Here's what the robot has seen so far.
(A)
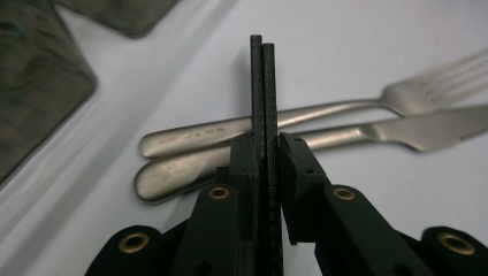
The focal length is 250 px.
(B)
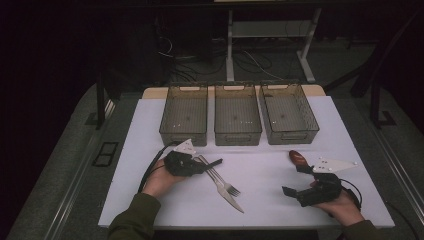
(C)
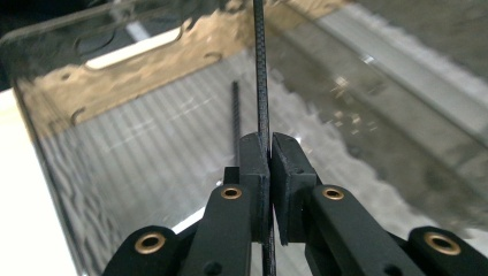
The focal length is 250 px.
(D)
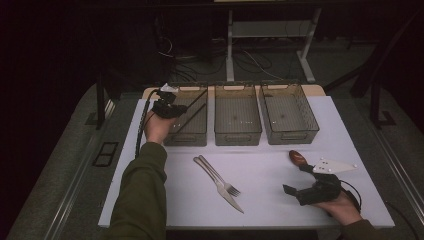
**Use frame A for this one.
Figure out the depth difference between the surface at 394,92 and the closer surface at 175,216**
42 mm

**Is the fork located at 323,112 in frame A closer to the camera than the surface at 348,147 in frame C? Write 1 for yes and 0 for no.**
1

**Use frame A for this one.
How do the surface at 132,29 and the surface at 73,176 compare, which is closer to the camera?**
the surface at 73,176

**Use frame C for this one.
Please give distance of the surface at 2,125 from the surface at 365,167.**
301 mm

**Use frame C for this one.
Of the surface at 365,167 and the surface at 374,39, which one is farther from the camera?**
the surface at 374,39

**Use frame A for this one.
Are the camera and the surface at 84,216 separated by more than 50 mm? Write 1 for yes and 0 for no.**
1

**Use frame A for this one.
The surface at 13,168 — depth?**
101 mm

